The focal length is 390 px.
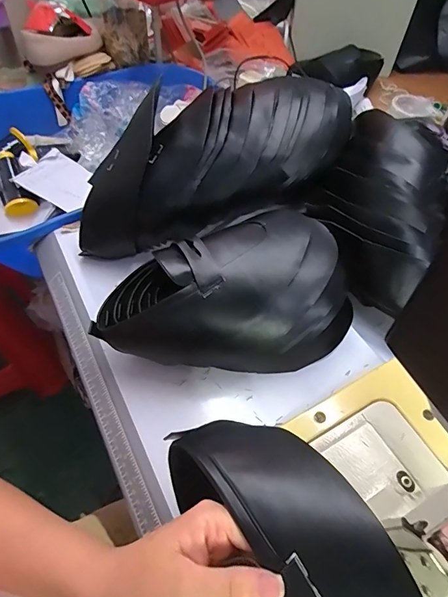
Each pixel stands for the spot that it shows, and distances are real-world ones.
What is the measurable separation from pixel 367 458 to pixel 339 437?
0.033 meters

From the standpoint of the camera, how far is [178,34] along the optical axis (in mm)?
959

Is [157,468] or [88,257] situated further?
[88,257]

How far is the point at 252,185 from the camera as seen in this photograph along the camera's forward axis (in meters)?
0.526

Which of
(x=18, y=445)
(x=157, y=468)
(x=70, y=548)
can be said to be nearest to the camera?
(x=70, y=548)

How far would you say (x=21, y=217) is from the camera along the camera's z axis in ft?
2.713

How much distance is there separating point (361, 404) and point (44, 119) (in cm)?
87.6

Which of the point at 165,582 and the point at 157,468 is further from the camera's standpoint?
the point at 157,468

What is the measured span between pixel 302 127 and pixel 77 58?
635 mm

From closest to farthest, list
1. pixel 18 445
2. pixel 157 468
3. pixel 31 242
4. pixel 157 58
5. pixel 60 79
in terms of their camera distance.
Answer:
pixel 157 468
pixel 31 242
pixel 60 79
pixel 157 58
pixel 18 445

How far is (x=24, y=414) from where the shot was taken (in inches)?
47.20

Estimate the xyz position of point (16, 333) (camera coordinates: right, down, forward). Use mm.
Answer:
(-567, 95, 1081)

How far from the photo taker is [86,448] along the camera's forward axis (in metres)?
1.291

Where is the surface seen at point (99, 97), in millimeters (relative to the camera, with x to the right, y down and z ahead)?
(-276, -445, 874)

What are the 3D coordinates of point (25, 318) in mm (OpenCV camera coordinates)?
(-538, 56, 1069)

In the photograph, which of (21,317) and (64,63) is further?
(21,317)

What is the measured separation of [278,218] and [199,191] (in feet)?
0.370

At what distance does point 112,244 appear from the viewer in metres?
0.522

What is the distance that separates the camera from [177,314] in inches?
15.97

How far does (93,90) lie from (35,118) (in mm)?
141

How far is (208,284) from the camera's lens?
0.397 meters

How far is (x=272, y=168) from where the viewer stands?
20.69 inches

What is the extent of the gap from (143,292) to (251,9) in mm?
1242
